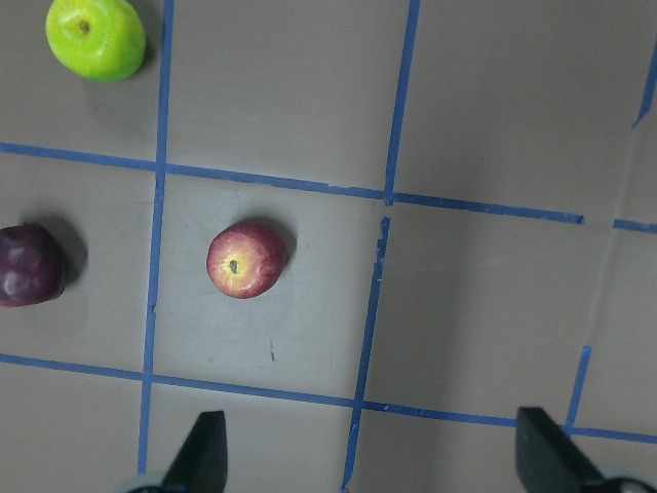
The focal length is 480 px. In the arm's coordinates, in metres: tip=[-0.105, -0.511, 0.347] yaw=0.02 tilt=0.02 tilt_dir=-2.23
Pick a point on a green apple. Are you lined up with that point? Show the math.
Green apple: at (97, 36)
Going straight down, the gripper lands at: (350, 258)
Error right in the picture ≈ -0.219 m
Error up in the picture ≈ 0.210 m
Picture right, in the arm's axes = (cos(yaw), sin(yaw)) = (cos(0.02), sin(0.02)) = (1.000, 0.020)
Picture up, in the arm's axes = (-sin(yaw), cos(yaw)) = (-0.020, 1.000)
Move = error right × picture right + error up × picture up = -0.219 × (1.000, 0.020) + 0.210 × (-0.020, 1.000) = (-0.223, 0.206) m
Target = tip + move = (-0.105, -0.511) + (-0.223, 0.206) = (-0.328, -0.305) m
Distance to move = √((-0.223)² + 0.206²) = 0.304 m
Lined up (within 0.02 m)? 0.304 ≥ 0.02, so no
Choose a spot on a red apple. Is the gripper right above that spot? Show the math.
Red apple: at (247, 254)
Going straight down, the gripper lands at: (350, 258)
Error right in the picture ≈ -0.098 m
Error up in the picture ≈ 0.015 m
Picture right, in the arm's axes = (cos(yaw), sin(yaw)) = (cos(0.02), sin(0.02)) = (1.000, 0.020)
Picture up, in the arm's axes = (-sin(yaw), cos(yaw)) = (-0.020, 1.000)
Move = error right × picture right + error up × picture up = -0.098 × (1.000, 0.020) + 0.015 × (-0.020, 1.000) = (-0.098, 0.013) m
Target = tip + move = (-0.105, -0.511) + (-0.098, 0.013) = (-0.203, -0.498) m
Distance to move = √((-0.098)² + 0.013²) = 0.099 m
Lined up (within 0.02 m)? 0.099 ≥ 0.02, so no
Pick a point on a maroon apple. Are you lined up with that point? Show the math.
Maroon apple: at (33, 261)
Going straight down, the gripper lands at: (350, 258)
Error right in the picture ≈ -0.308 m
Error up in the picture ≈ 0.010 m
Picture right, in the arm's axes = (cos(yaw), sin(yaw)) = (cos(0.02), sin(0.02)) = (1.000, 0.020)
Picture up, in the arm's axes = (-sin(yaw), cos(yaw)) = (-0.020, 1.000)
Move = error right × picture right + error up × picture up = -0.308 × (1.000, 0.020) + 0.010 × (-0.020, 1.000) = (-0.308, 0.004) m
Target = tip + move = (-0.105, -0.511) + (-0.308, 0.004) = (-0.413, -0.507) m
Distance to move = √((-0.308)² + 0.004²) = 0.308 m
Lined up (within 0.02 m)? 0.308 ≥ 0.02, so no
